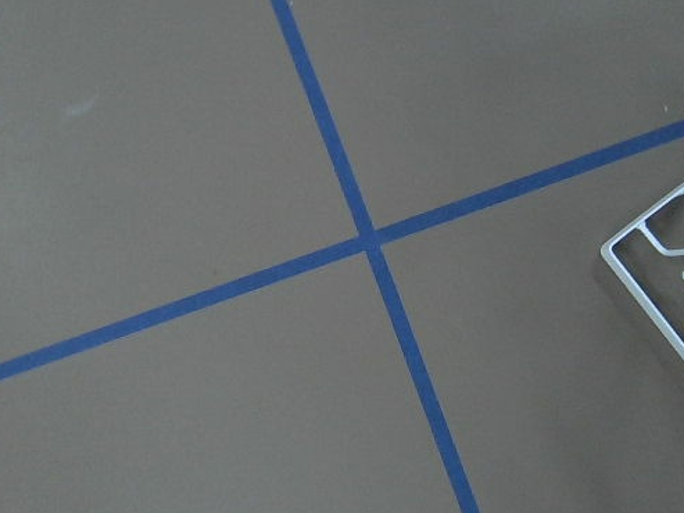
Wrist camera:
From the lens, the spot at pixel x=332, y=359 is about 397 millimetres away.
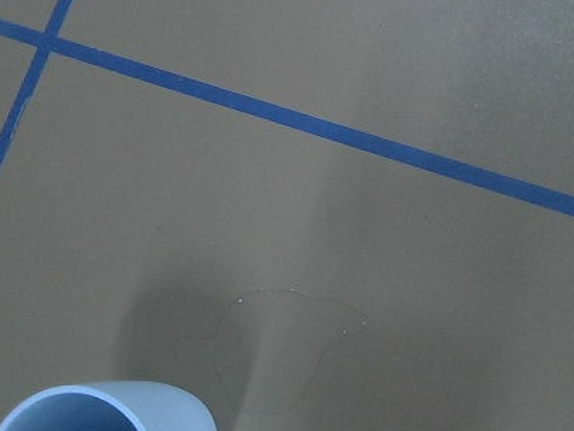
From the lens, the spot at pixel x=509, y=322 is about 337 millimetres away.
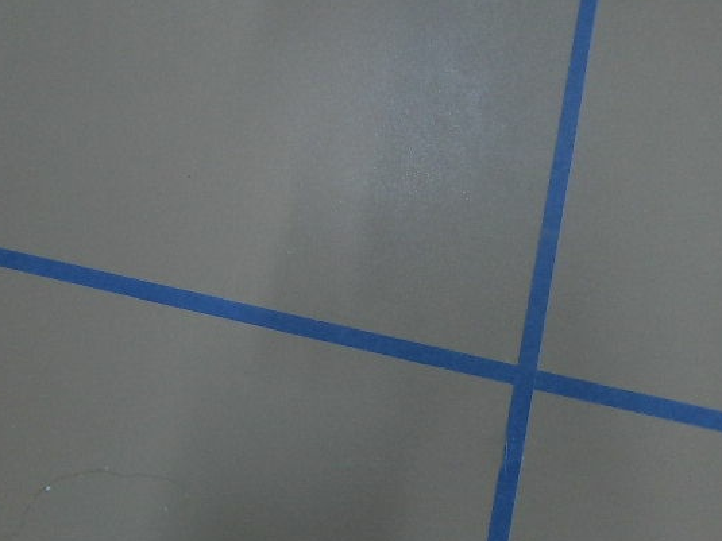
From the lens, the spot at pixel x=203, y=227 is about 342 millimetres away.
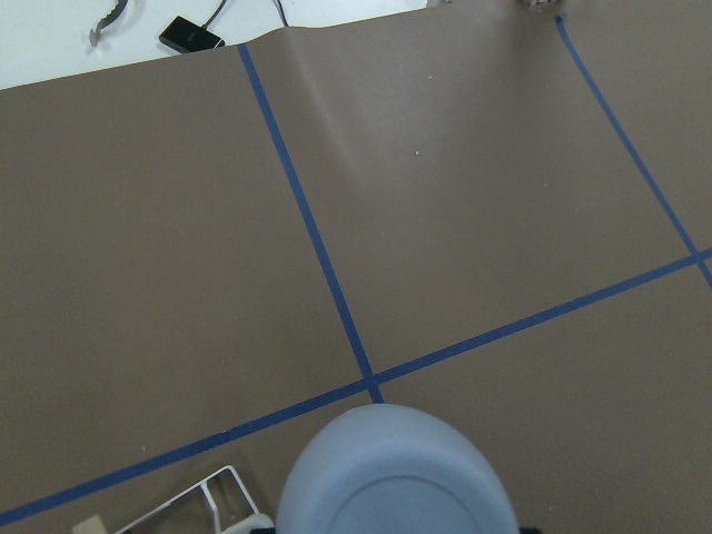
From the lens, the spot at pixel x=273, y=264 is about 503 millimetres away.
